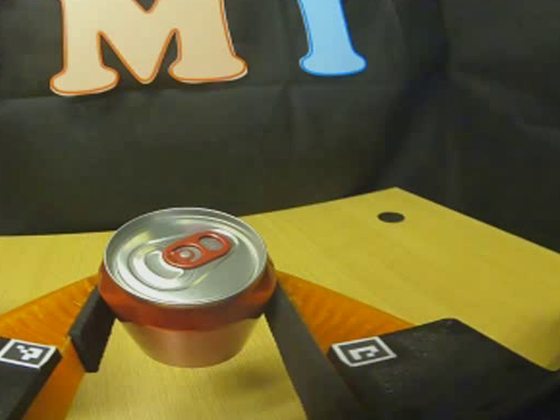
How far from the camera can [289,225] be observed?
2.304 feet

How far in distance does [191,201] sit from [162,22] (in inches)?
15.75

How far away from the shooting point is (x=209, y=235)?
13.6 centimetres

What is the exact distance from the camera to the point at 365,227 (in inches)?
27.41

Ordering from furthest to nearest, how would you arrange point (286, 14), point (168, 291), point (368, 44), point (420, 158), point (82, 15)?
point (420, 158) > point (368, 44) > point (286, 14) > point (82, 15) > point (168, 291)

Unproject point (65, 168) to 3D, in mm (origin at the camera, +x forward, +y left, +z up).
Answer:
(537, 391, 76)

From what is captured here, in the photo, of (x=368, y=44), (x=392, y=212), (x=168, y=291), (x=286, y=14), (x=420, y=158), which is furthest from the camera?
(x=420, y=158)

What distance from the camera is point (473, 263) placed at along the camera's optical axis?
562 millimetres

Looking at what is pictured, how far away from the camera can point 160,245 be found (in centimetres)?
12.9

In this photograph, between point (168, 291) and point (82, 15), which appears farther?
point (82, 15)

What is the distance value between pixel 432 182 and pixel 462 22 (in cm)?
51.5

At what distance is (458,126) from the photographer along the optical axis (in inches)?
34.06

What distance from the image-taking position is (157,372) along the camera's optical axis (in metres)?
0.327

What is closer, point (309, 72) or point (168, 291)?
point (168, 291)

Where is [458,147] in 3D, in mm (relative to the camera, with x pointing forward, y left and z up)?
(892, -529, 170)

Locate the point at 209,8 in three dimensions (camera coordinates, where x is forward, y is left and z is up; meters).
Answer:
(0.493, 0.107, 0.398)

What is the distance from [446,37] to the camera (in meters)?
0.761

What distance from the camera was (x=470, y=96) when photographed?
789mm

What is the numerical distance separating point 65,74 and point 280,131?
1.397ft

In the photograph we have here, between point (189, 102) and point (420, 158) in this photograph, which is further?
point (420, 158)

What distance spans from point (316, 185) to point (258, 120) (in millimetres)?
234

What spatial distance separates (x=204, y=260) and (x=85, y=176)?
55.5cm

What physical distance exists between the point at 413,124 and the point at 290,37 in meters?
0.421
